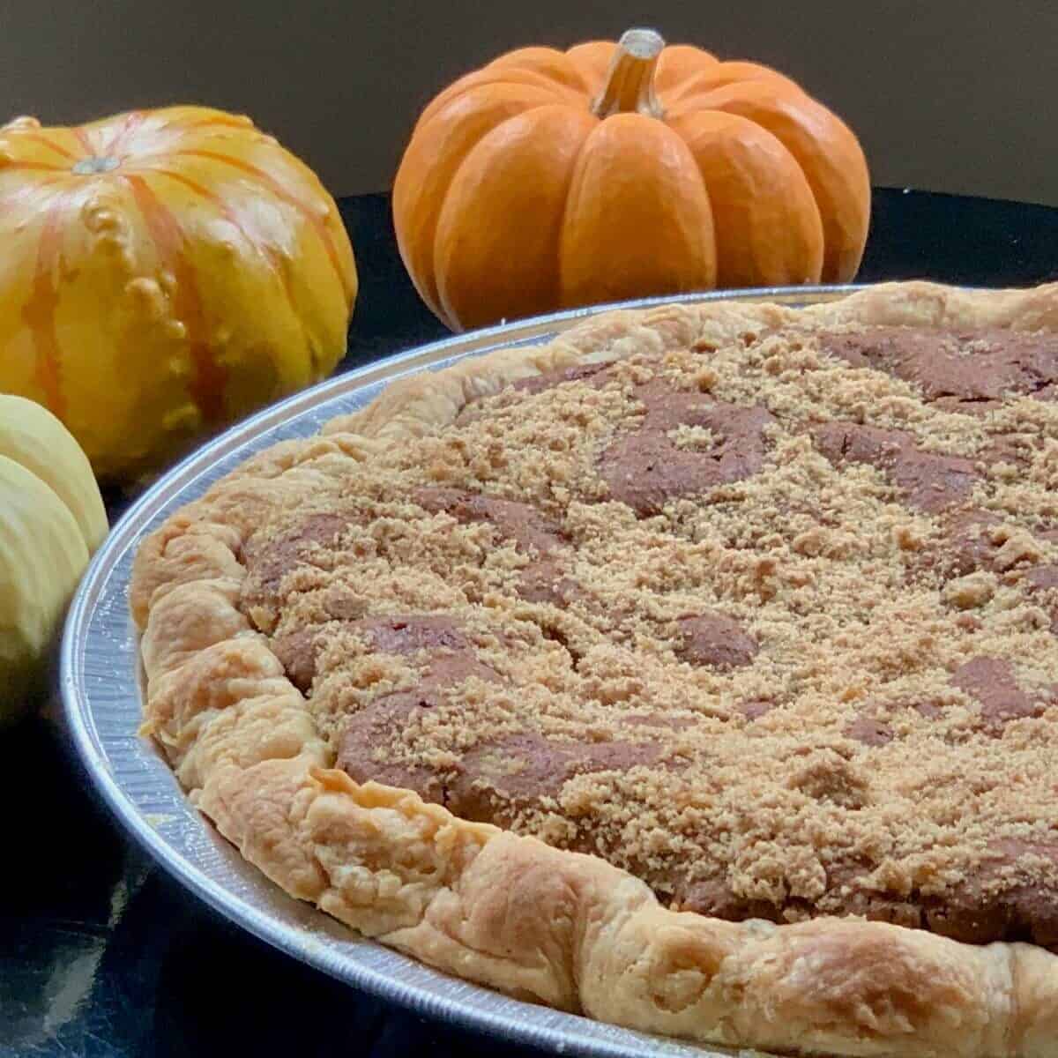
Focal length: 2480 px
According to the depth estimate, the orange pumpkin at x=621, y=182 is 47.2 centimeters from the camera.
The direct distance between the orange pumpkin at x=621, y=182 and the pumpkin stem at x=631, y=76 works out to 2.7 centimeters.
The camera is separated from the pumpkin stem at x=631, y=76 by 48.6 centimeters.
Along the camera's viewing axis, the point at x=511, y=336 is 45.4 centimeters out.
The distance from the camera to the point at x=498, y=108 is 49.2 centimeters.
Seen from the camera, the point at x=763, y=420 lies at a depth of 41.8 centimeters.
